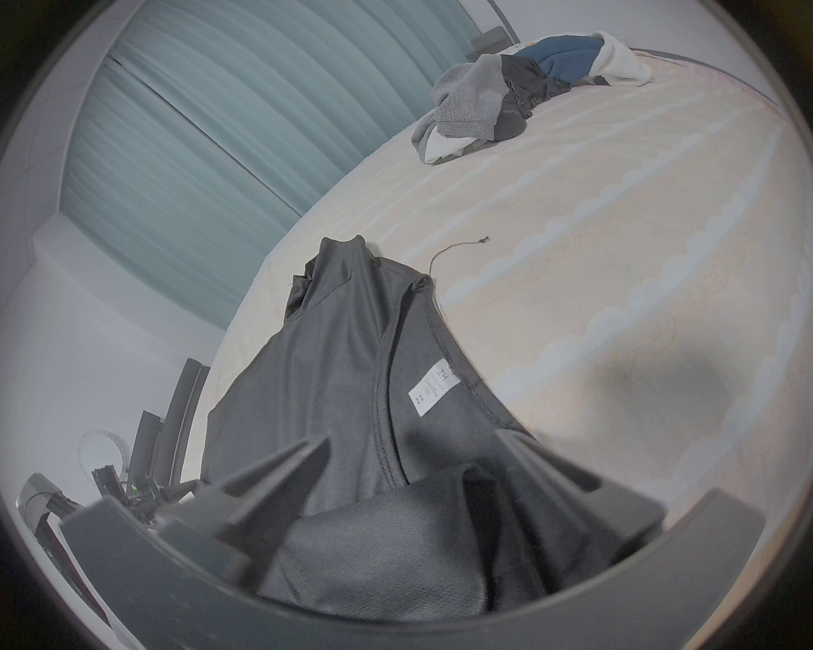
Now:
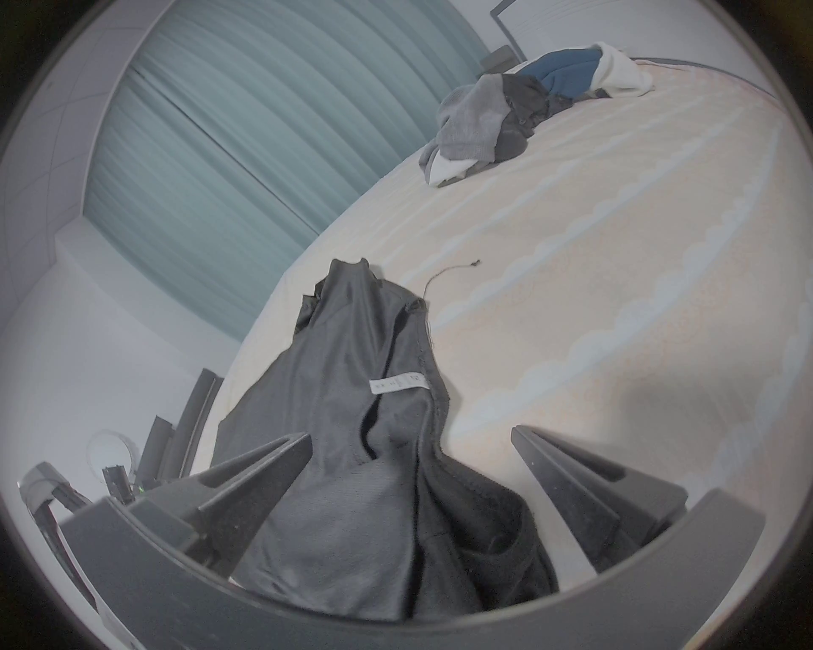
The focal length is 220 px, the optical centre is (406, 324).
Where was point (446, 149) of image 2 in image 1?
[444, 126]
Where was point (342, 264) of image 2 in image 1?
[334, 243]
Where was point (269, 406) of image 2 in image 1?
[263, 394]
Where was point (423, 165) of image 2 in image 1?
[416, 142]
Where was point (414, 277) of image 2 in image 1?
[417, 254]
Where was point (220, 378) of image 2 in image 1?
[206, 367]
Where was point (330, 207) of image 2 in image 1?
[314, 188]
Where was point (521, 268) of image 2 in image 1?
[532, 245]
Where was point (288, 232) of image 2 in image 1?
[270, 214]
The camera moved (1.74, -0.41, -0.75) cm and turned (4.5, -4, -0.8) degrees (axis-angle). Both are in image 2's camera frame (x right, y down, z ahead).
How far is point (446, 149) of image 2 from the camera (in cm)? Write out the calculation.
Match in image 1: (444, 126)
Lens distortion: too large to triangulate
Depth by eye ≈ 26.5 cm
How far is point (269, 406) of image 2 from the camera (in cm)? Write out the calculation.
Match in image 1: (263, 394)
Lens distortion: too large to triangulate
Depth by eye ≈ 27.1 cm
